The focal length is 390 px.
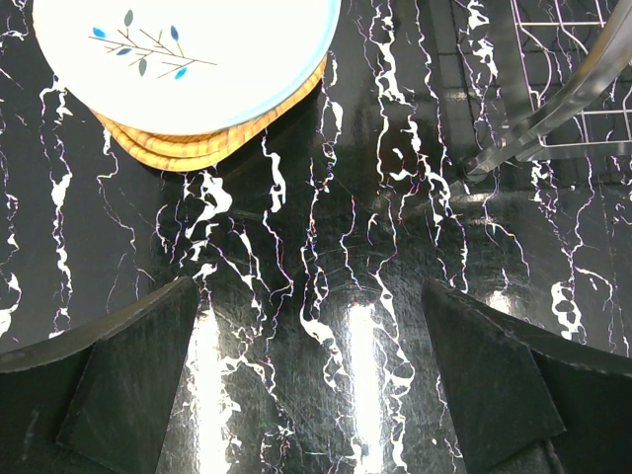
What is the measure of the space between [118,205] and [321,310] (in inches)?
7.39

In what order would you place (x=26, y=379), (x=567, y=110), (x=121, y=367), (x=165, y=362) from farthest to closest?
1. (x=567, y=110)
2. (x=165, y=362)
3. (x=121, y=367)
4. (x=26, y=379)

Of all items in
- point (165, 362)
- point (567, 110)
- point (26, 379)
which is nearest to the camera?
point (26, 379)

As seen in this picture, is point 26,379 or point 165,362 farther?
point 165,362

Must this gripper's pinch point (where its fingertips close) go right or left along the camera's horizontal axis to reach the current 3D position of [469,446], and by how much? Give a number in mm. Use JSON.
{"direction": "right", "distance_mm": 45}

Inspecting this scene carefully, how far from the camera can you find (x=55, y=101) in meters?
0.325

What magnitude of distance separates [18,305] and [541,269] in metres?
0.434

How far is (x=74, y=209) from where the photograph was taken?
312mm

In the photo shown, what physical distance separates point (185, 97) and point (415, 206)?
0.203 meters

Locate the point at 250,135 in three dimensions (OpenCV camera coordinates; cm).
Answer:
(-5.4, -8.5, 31.1)

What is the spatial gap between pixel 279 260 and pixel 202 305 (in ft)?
0.235

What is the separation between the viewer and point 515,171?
0.350 meters

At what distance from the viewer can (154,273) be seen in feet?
1.015

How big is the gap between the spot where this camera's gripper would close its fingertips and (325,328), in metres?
0.173

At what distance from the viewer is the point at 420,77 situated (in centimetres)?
35.8

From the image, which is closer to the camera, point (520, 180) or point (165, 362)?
point (165, 362)

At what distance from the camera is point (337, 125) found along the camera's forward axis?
0.343m

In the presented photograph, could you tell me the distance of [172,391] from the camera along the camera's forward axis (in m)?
0.123

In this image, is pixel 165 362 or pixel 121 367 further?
pixel 165 362

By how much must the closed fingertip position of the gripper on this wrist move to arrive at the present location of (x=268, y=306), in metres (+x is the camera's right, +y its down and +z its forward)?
(-0.038, 0.034, 0.164)

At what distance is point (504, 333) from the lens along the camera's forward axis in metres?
0.091

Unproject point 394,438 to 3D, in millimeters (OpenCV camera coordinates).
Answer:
(61, 158, 305)

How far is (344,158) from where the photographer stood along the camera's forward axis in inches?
13.33

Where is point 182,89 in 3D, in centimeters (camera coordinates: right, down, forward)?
(-9.0, -10.0, 25.3)

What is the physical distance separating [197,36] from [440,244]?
0.814 ft

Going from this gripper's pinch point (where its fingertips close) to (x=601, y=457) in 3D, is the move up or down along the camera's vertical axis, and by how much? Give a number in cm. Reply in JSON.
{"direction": "down", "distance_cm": 1.6}

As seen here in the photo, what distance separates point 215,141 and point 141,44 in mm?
79
